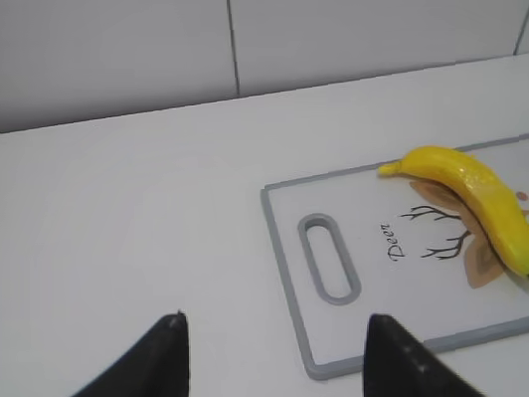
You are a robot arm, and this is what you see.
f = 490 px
1. After a 20 cm push forward along its pointing axis, is the end effector still shy of the banana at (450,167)?
[A] No
[B] Yes
B
2. Measure the sideways offset of the banana from the jaws.
[A] left by 18 cm
[B] right by 18 cm
B
